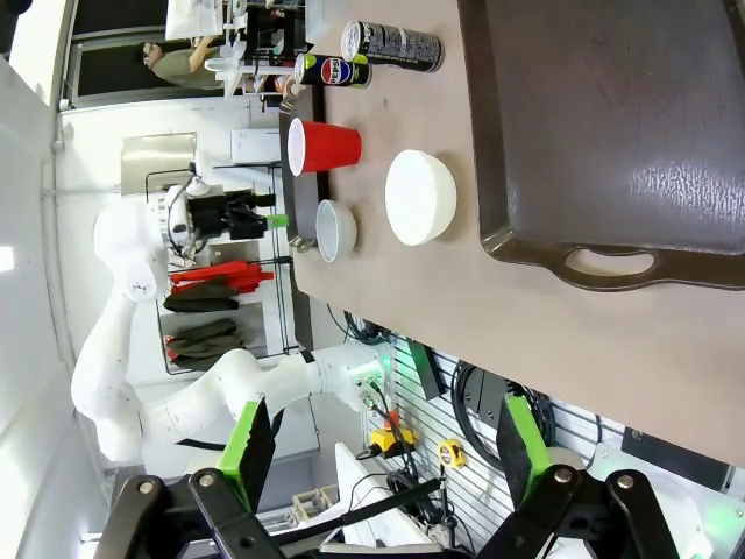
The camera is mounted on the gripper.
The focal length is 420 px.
Input: From end to end, how long is the red cup near x=319, y=146?
Output: 12.5 cm
Input: Give me the range from the camera to the red cup near x=319, y=146.
Output: 64.3 cm
Input: whats closer to the camera the white bowl near x=334, y=221 or the can near x=408, y=49
Output: The can
